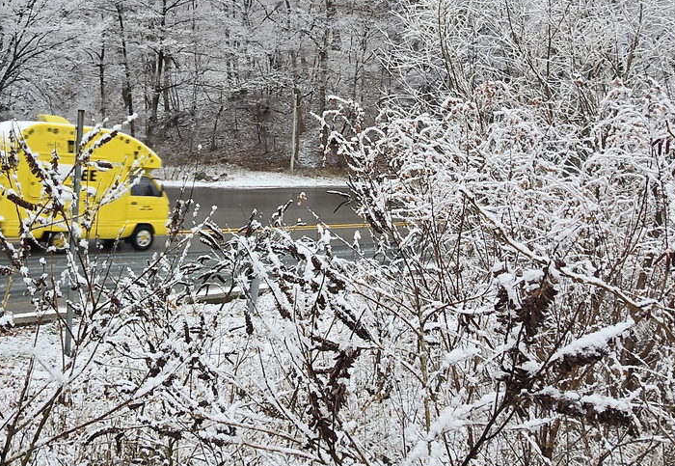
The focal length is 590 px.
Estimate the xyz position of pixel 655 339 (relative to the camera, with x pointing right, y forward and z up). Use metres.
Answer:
(1.57, 3.35, -0.51)

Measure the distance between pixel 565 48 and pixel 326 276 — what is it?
9142mm

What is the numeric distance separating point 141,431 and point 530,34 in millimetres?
10099

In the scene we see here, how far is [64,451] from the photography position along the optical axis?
2923mm

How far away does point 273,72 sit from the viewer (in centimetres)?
2707

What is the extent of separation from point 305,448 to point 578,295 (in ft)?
6.53

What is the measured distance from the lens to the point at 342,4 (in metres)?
26.9

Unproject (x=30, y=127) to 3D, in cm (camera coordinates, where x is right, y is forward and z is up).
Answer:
(-538, 949, 182)

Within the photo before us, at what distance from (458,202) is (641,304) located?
1768 mm

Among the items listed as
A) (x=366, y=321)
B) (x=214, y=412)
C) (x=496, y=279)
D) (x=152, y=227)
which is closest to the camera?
(x=496, y=279)

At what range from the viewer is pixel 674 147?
11.0 ft

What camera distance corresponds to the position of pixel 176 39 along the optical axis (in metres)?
25.3

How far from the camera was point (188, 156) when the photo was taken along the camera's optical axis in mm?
26176

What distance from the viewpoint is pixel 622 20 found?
10096mm

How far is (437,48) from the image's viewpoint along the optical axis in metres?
11.0

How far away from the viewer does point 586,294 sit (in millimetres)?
3182

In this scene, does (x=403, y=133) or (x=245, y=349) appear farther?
(x=403, y=133)

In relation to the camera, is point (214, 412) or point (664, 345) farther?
point (664, 345)

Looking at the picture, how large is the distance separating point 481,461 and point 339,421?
0.73m

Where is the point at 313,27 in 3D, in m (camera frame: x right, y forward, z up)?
(-1.08, 25.37, 9.17)

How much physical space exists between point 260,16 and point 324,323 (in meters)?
23.4

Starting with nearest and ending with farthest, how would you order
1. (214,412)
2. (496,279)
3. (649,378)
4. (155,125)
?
(496,279) → (214,412) → (649,378) → (155,125)
